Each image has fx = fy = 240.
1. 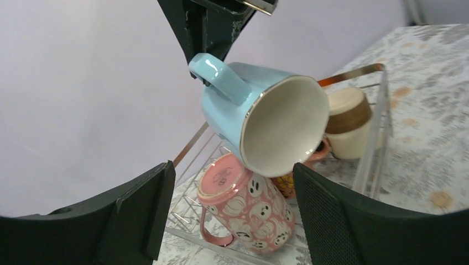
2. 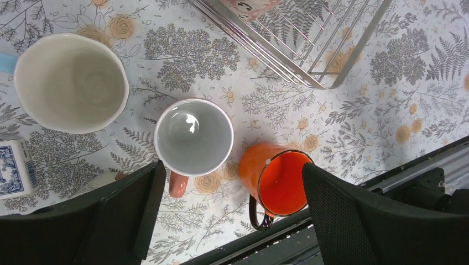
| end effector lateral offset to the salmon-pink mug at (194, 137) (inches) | left 2.3 |
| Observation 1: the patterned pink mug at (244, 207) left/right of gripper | right |
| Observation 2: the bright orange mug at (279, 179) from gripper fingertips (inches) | 9.8 |
